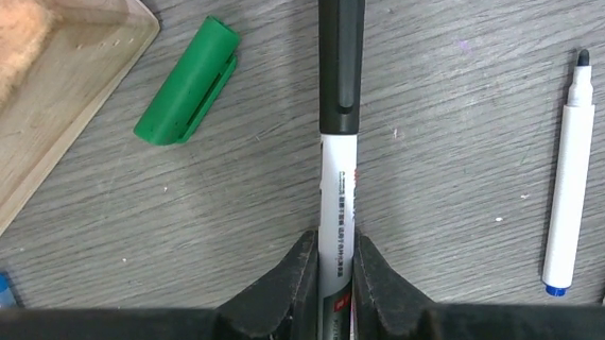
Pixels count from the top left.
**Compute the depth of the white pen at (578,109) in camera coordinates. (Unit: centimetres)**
13.1

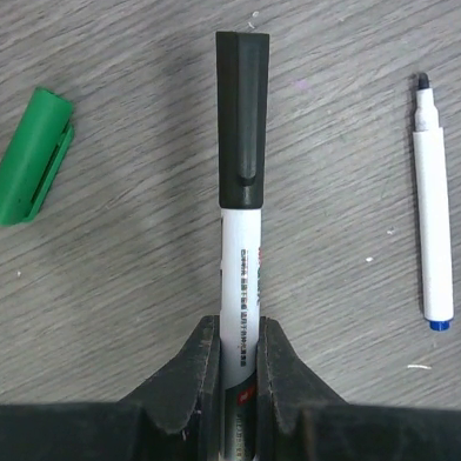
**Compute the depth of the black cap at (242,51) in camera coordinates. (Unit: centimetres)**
10.1

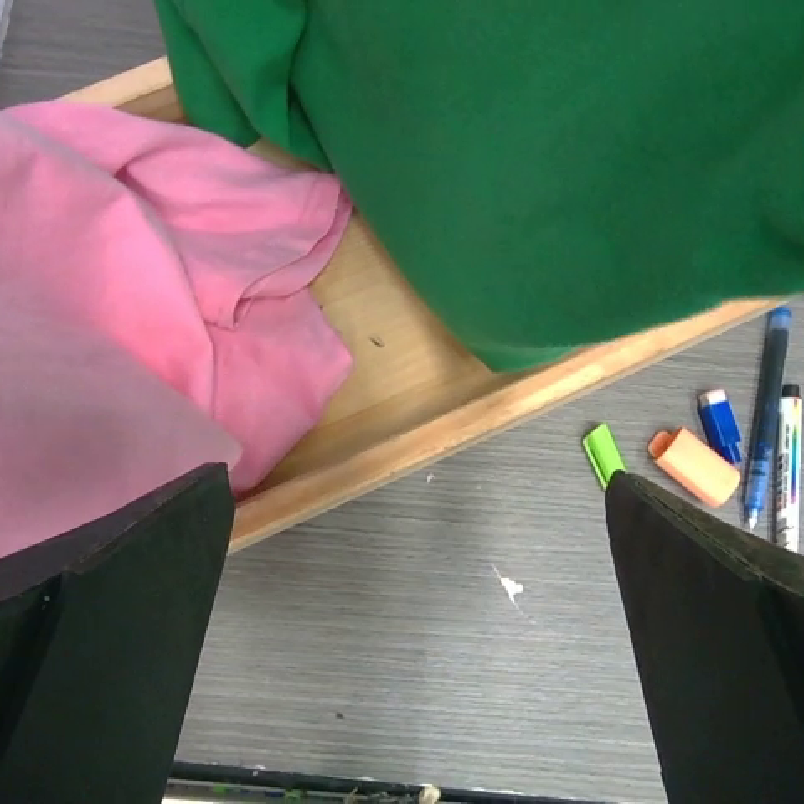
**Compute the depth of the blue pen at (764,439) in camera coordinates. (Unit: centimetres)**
34.2

